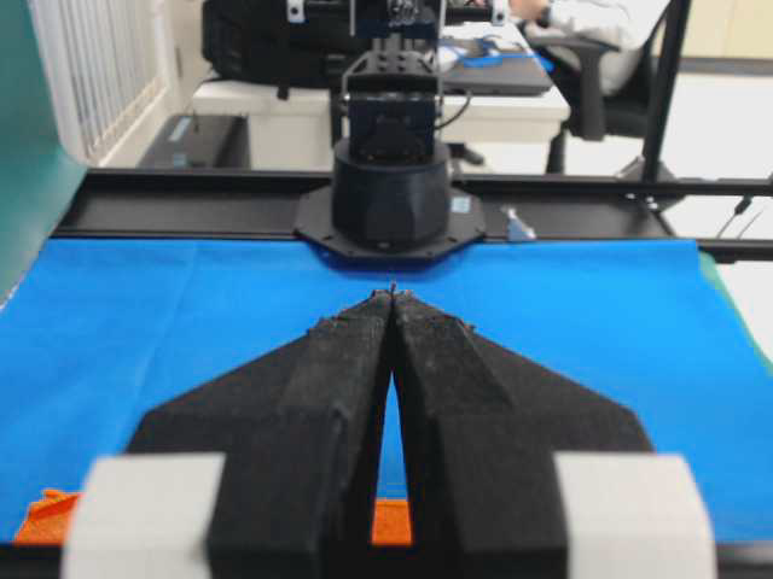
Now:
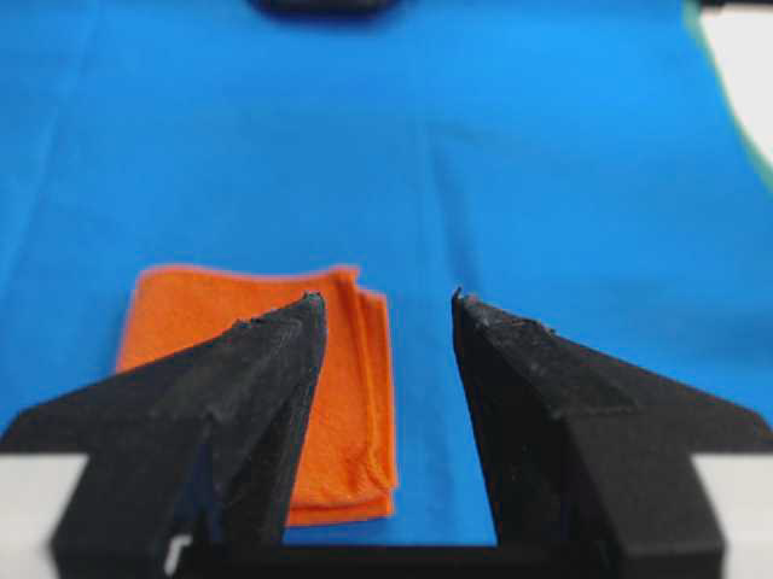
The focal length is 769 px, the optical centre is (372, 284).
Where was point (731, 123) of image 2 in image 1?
[757, 354]
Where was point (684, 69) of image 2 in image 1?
[707, 309]
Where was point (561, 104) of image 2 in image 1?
[596, 339]
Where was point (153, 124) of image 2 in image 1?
[234, 358]
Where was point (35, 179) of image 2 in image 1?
[129, 402]
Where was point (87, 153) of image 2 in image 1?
[175, 382]
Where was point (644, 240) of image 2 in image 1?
[685, 456]
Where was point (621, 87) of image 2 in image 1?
[651, 325]
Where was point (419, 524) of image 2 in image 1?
out of view
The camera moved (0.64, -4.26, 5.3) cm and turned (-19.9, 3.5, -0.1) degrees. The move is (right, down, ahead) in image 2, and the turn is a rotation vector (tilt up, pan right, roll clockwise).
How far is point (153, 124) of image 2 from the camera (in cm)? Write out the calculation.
In image 1: (234, 358)
Lens distortion: small
With the camera's turn undone = (234, 358) rotated by (19.9, -3.5, 0.1) degrees = (180, 85)
Shift in y = 85 - 124 = -39 px
Pixels from centre = 85 - 284 = -199 px
Depth = (focal length * move down - pixels from centre * move ahead) / shift = (769 * (-4.26) - (-199) * 5.3) / (-39) = (-3275.94 - (-1054.7)) / (-39) = -2221.24 / (-39) = 57.0 cm
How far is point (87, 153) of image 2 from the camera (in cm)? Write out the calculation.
In image 1: (175, 382)
Lens distortion: small
With the camera's turn undone = (175, 382) rotated by (19.9, -3.5, 0.1) degrees = (120, 110)
Shift in y = 110 - 153 = -43 px
Pixels from centre = 110 - 284 = -174 px
Depth = (focal length * move down - pixels from centre * move ahead) / shift = (769 * (-4.26) - (-174) * 5.3) / (-43) = (-3275.94 - (-922.2)) / (-43) = -2353.74 / (-43) = 54.7 cm
